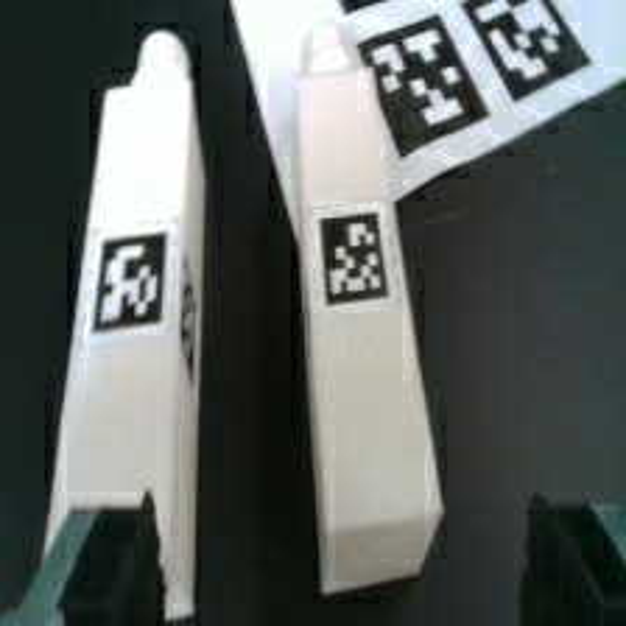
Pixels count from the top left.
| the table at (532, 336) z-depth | 7 in |
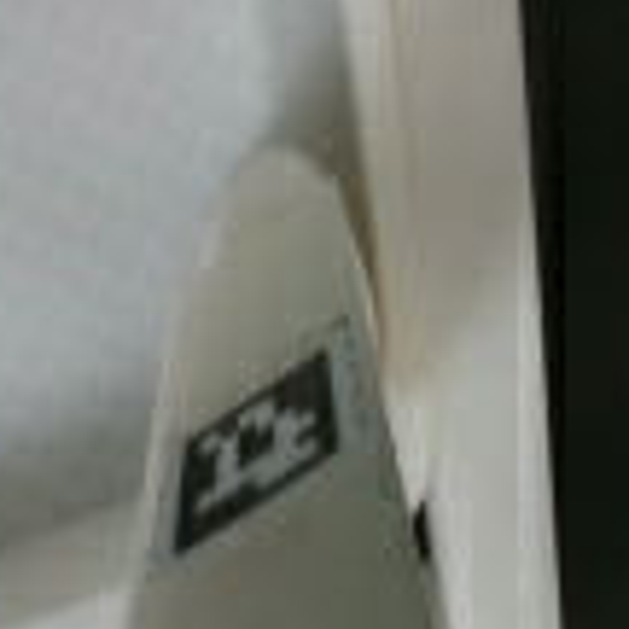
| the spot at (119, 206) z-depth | 8 in |
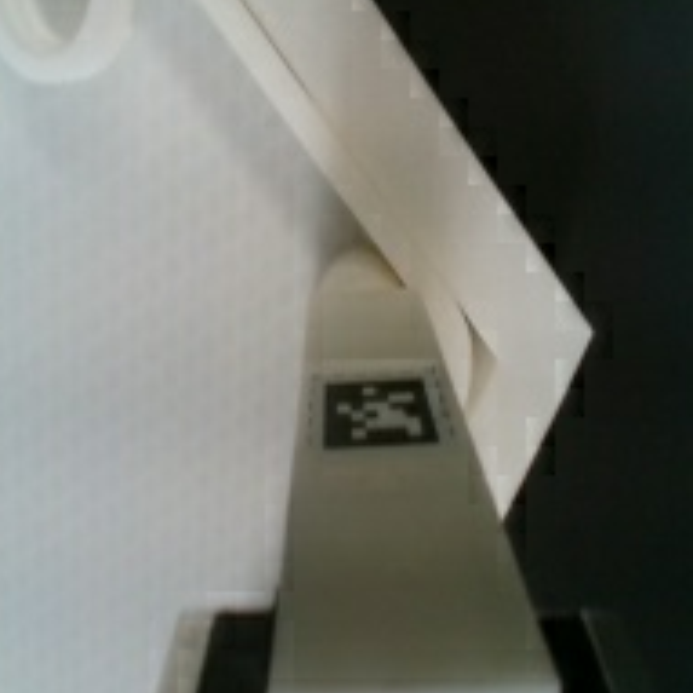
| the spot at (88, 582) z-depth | 8 in |
